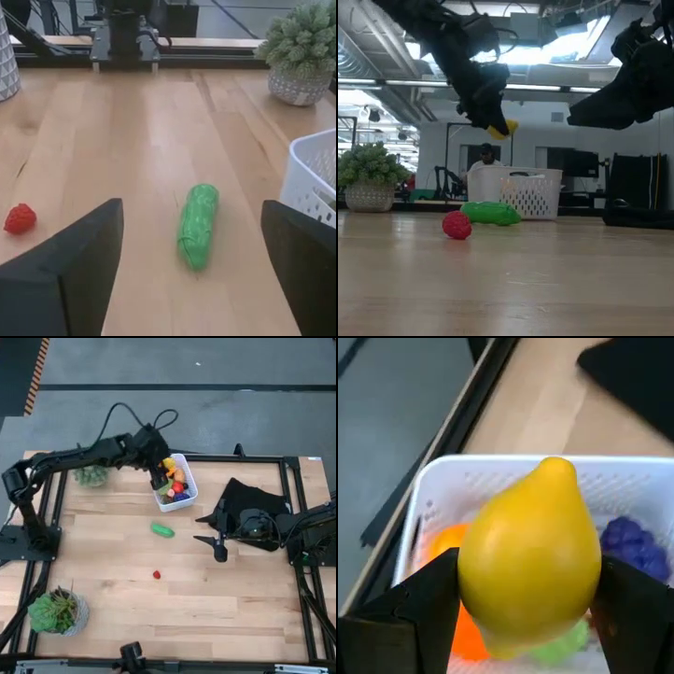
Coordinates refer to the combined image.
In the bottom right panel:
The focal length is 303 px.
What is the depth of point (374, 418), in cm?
130.6
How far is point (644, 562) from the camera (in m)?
0.21
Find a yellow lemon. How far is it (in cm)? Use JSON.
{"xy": [529, 557], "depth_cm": 7.2}
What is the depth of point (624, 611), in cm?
7.8
